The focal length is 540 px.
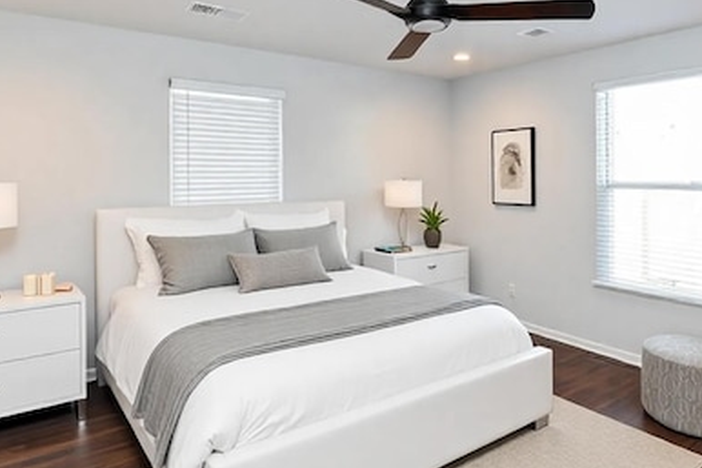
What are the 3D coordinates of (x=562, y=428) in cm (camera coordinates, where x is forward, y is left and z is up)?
(304, -121, -110)

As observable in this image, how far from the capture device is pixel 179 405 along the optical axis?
2.18m

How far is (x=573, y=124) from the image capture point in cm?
431

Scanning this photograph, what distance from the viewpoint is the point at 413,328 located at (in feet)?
8.79

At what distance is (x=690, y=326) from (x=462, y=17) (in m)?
2.85

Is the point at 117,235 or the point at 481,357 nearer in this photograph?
the point at 481,357

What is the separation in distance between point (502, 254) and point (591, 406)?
1.95 meters

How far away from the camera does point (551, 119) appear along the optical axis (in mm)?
4479

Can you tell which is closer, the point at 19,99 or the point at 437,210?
the point at 19,99

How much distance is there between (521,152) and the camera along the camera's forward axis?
15.5 ft

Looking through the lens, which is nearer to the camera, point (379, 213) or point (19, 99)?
point (19, 99)

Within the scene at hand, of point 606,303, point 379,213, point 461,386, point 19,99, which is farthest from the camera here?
point 379,213

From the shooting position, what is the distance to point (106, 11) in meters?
3.38

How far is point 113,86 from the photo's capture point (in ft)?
12.5

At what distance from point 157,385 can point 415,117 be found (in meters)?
3.70

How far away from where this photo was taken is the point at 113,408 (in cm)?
349

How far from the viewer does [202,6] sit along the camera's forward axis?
3236 mm

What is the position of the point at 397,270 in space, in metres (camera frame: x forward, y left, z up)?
(4.71, -0.42, -0.31)

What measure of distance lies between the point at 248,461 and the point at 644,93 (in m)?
3.67

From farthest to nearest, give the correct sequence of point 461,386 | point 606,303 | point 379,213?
1. point 379,213
2. point 606,303
3. point 461,386

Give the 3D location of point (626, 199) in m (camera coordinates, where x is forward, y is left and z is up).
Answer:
(4.03, -2.15, 0.27)

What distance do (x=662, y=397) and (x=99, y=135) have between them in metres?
3.94

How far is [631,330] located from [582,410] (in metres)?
1.11
